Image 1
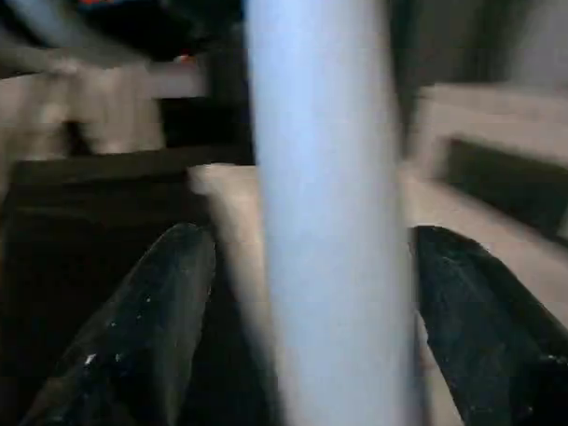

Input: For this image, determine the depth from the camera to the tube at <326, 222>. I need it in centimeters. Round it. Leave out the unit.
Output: 9
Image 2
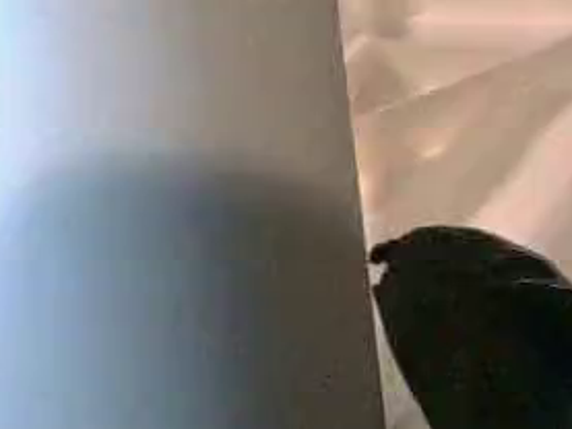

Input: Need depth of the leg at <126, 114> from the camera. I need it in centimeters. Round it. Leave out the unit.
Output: 7
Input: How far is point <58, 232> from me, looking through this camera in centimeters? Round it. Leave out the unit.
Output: 7
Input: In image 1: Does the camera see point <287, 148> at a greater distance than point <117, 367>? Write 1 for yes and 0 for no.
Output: 1
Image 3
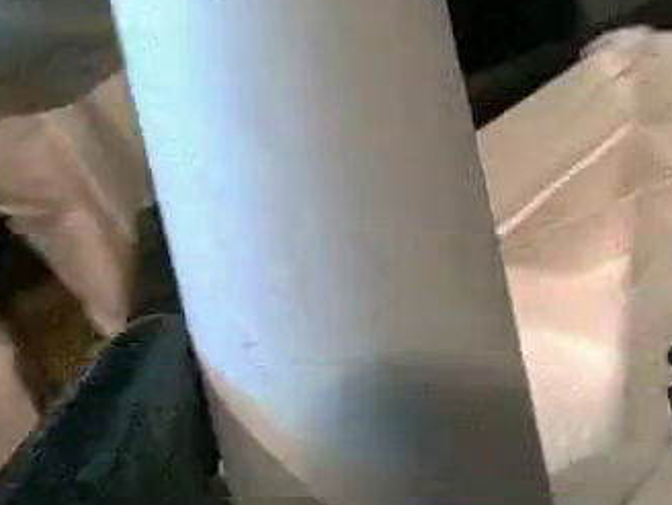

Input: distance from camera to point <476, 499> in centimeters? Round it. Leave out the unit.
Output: 8
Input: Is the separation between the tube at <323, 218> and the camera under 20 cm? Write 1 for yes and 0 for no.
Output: 1
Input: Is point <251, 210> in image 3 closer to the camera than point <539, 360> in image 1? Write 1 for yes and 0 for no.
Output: 0
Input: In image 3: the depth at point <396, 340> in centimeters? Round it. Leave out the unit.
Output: 8
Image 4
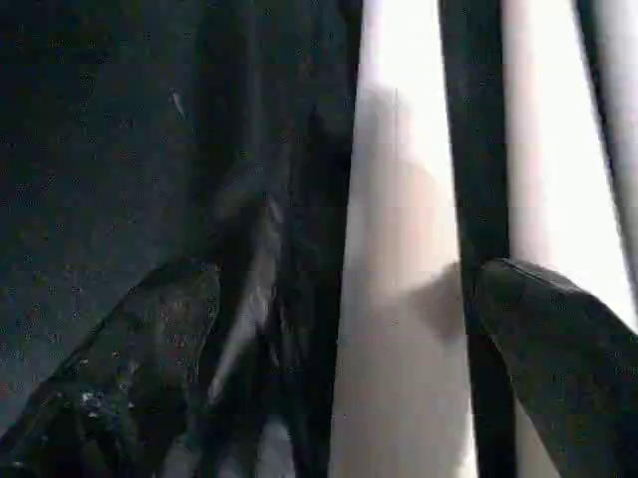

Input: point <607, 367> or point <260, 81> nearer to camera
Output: point <607, 367>
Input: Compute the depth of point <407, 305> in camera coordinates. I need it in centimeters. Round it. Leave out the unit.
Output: 11
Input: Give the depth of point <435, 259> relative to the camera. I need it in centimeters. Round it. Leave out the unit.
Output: 12
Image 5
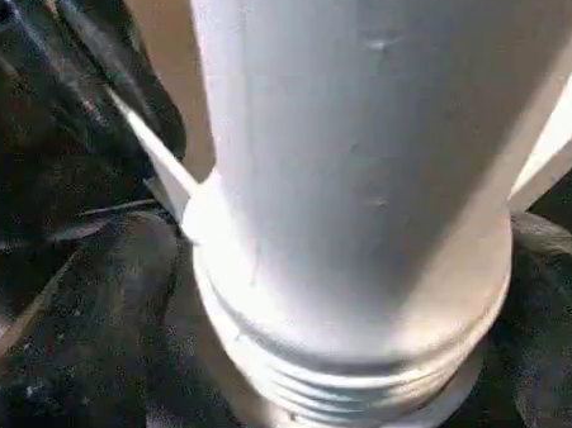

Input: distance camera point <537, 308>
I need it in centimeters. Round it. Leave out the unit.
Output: 7
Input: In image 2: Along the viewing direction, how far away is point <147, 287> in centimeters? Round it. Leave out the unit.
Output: 7
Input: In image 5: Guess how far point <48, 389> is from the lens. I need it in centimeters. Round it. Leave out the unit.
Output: 6
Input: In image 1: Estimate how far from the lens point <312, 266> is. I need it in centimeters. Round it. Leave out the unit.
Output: 9
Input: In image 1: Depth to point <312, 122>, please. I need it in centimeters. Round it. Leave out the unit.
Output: 9
